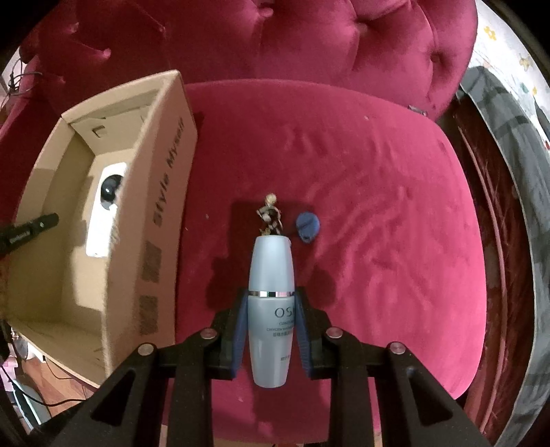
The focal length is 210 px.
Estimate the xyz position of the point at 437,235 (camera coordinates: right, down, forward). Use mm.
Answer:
(241, -4, 239)

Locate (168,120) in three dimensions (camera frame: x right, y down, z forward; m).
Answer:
(-0.099, -0.112, 0.164)

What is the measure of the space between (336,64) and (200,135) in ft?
0.955

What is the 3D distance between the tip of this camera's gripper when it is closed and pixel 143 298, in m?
0.102

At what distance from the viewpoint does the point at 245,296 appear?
0.355 ft

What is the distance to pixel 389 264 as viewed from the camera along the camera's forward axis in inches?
9.02

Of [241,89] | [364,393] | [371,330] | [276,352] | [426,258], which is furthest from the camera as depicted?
[241,89]

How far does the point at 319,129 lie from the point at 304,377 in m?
0.319

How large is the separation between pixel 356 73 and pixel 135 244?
452 millimetres

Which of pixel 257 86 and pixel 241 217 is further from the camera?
pixel 257 86

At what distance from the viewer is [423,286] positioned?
0.222 metres

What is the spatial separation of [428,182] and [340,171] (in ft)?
0.523

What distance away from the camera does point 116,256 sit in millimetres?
109

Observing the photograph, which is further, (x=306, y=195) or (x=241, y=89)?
(x=241, y=89)

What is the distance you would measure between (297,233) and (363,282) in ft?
0.313

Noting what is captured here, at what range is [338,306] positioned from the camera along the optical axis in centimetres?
21.5

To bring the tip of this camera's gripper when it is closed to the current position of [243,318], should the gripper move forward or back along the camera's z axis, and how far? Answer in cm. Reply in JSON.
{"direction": "back", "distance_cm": 3.3}

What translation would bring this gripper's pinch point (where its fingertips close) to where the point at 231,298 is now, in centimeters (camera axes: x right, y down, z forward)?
(-4.2, 2.6, 8.3)

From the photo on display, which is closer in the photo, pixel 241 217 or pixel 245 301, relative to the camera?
pixel 245 301

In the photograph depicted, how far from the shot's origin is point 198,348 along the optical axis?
67 mm

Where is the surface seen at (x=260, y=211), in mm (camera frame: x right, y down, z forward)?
(-12, -28, 231)

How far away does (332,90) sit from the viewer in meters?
0.314

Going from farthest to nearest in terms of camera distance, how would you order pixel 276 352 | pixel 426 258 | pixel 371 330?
pixel 426 258, pixel 371 330, pixel 276 352

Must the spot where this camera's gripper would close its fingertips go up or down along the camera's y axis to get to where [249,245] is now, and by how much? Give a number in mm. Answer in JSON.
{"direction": "up", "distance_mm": 28}

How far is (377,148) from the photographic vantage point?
0.879 ft

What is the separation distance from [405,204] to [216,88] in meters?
0.372

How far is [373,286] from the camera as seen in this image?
0.222m
